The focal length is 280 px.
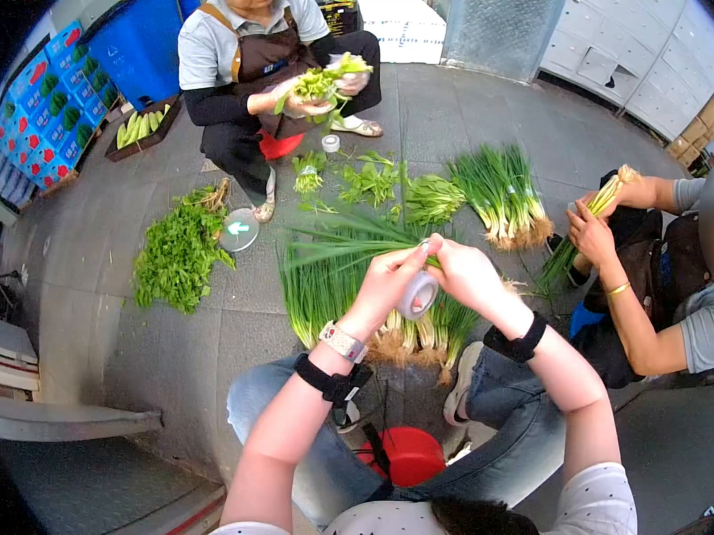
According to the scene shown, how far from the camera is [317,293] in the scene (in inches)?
32.38

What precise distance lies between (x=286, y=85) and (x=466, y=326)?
2.657 ft

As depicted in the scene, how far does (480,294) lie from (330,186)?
0.809m

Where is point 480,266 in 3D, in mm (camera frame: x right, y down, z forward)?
(155, -1, 320)

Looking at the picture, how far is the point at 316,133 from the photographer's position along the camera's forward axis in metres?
1.124

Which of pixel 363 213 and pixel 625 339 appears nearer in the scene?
pixel 625 339

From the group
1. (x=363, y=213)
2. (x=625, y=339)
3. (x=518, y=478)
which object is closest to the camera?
(x=518, y=478)

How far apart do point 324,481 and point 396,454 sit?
0.911 feet

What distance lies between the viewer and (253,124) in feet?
2.297

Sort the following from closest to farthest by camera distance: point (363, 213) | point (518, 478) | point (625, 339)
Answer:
point (518, 478)
point (625, 339)
point (363, 213)

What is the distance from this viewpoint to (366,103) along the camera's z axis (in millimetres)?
1002

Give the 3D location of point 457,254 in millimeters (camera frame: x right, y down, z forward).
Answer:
(124, -17, 324)

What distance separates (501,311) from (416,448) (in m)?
0.495

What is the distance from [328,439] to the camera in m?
0.355

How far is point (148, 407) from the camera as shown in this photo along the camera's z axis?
2.539 ft

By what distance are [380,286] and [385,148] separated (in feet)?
3.012

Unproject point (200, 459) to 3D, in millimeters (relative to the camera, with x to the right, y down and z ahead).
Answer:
(-597, 701, 704)

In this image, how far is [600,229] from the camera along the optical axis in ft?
1.314

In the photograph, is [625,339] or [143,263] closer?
[625,339]

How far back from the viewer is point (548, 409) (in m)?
0.291

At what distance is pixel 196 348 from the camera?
0.839 m

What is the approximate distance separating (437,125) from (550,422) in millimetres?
1241
